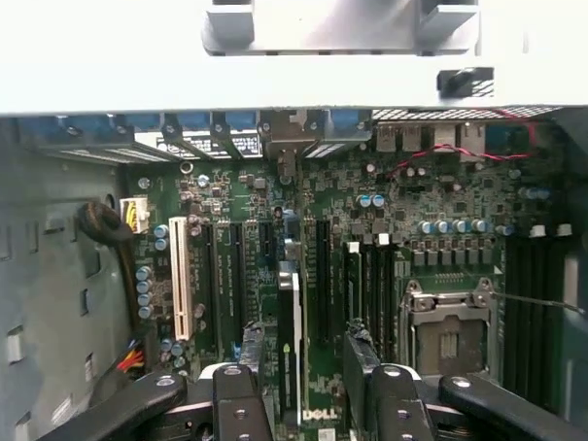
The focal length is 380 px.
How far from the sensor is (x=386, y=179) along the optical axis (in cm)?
26.9

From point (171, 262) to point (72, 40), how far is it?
17.6 cm

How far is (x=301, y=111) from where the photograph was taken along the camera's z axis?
0.541 ft

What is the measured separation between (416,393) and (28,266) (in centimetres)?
16.5

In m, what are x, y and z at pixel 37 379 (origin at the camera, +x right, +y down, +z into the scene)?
(-0.115, 0.072, 0.168)

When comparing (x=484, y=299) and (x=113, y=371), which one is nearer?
(x=113, y=371)

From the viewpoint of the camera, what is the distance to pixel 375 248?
274mm

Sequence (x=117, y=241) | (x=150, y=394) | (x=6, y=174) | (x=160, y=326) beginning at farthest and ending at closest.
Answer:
(x=160, y=326), (x=117, y=241), (x=6, y=174), (x=150, y=394)

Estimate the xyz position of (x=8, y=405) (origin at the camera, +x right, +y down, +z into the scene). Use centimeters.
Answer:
(-11.4, 7.4, 14.9)

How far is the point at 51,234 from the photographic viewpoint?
18.3 cm

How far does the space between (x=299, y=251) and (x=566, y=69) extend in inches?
5.36

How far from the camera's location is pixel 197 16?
0.277 m

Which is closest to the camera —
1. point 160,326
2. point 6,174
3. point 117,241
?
point 6,174

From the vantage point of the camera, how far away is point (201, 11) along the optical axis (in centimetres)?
27.7

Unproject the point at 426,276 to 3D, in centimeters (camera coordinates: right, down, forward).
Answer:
(9.9, 4.2, 28.7)

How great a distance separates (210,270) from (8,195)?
0.136 metres

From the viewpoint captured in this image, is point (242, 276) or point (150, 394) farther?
point (242, 276)

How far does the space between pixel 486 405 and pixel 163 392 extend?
76mm

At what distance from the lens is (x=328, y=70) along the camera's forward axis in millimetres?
124

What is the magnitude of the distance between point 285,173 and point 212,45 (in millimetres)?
115

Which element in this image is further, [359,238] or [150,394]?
[359,238]

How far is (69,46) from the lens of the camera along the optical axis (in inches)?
10.64

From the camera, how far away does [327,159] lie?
27.5 centimetres
